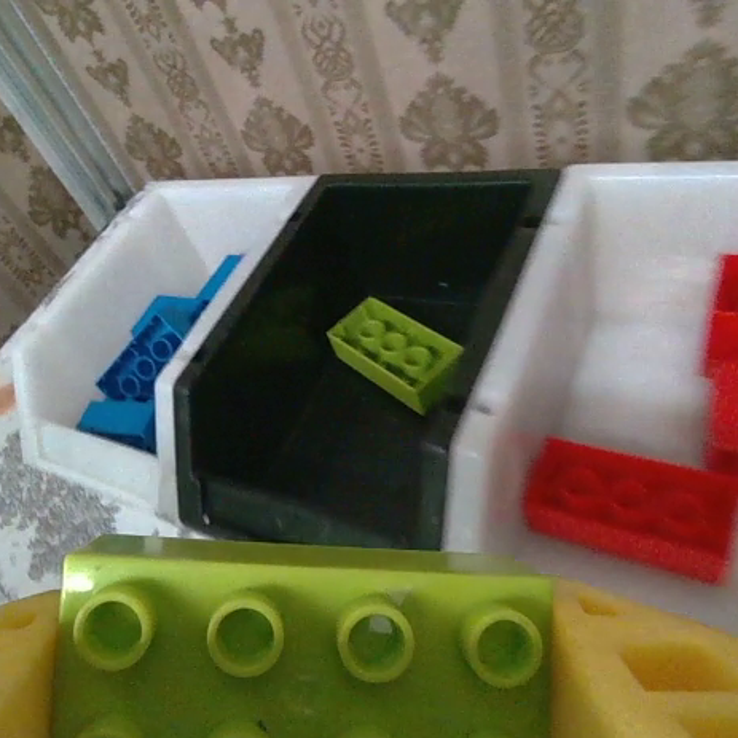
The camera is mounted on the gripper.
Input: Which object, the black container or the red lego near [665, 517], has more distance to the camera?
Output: the black container
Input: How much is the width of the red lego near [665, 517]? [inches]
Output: 1.4 inches
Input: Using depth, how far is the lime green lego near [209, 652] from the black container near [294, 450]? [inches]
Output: 9.2 inches
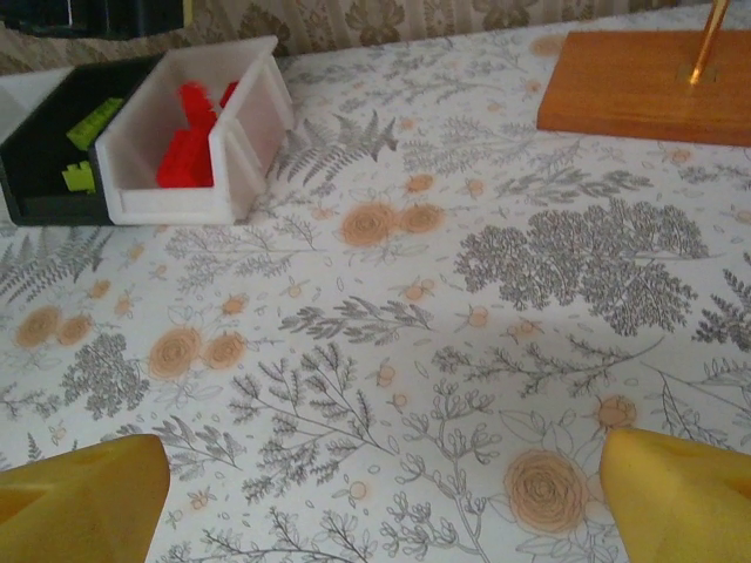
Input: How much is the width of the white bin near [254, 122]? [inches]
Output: 6.8 inches
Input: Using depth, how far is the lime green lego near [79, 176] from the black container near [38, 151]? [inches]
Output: 1.6 inches
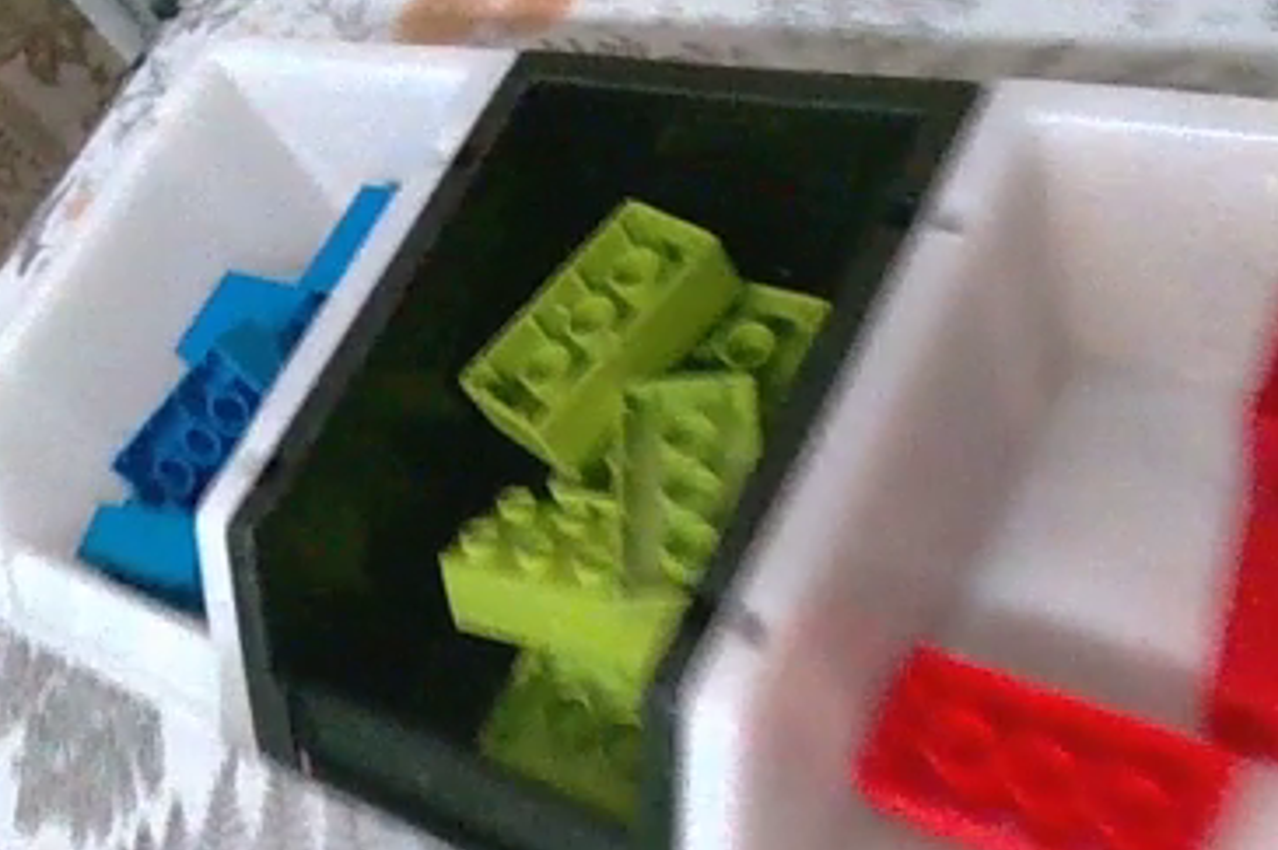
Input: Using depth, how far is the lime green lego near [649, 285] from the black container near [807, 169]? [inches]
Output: 1.8 inches
